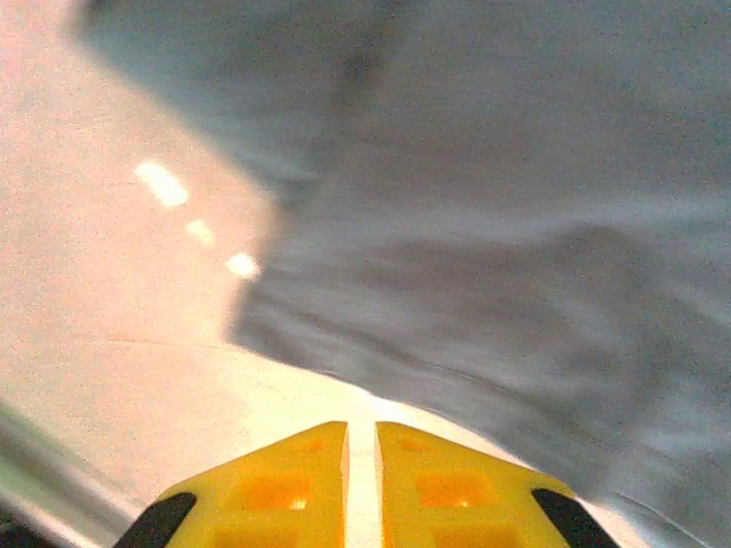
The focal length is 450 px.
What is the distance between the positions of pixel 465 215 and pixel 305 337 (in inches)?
2.51

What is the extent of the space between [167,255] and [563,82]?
12.2 centimetres

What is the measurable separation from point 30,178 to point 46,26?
0.04m

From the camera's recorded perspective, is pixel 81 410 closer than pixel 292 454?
No

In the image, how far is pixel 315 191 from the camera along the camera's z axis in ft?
0.42

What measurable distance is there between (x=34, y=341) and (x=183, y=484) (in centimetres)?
11.9

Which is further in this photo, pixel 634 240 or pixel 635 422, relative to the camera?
pixel 635 422

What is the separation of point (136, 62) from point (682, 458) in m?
0.23

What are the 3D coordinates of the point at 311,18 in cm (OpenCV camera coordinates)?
(-1.2, -6.4, 11.1)

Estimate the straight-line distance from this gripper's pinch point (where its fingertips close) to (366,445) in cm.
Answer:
7.9

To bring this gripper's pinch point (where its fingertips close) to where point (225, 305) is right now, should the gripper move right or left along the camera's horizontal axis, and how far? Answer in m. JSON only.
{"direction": "left", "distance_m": 0.044}

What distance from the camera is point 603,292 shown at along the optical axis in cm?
14.0

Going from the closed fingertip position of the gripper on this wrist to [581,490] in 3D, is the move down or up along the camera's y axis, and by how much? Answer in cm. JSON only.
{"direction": "down", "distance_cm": 4.9}

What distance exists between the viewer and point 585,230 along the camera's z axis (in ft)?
0.43

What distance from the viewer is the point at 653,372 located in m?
0.15

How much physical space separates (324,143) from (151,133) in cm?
4.8

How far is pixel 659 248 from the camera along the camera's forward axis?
0.13 metres

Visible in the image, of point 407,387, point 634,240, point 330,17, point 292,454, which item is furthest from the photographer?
point 407,387

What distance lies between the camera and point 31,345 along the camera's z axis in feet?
0.49

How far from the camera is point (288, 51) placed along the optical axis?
11.4 cm

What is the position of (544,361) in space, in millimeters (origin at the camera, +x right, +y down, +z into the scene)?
(62, 29, 150)

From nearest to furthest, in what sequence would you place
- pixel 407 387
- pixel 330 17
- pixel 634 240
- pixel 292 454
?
pixel 292 454
pixel 330 17
pixel 634 240
pixel 407 387

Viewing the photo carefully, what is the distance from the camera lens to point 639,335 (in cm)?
14.6

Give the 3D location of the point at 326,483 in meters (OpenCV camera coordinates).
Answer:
(-0.005, 0.031, 0.066)

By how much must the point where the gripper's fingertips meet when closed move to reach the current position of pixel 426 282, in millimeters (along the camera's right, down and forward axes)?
(20, -33, 46)

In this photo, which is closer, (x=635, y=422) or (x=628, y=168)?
(x=628, y=168)

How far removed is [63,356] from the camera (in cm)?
15.3
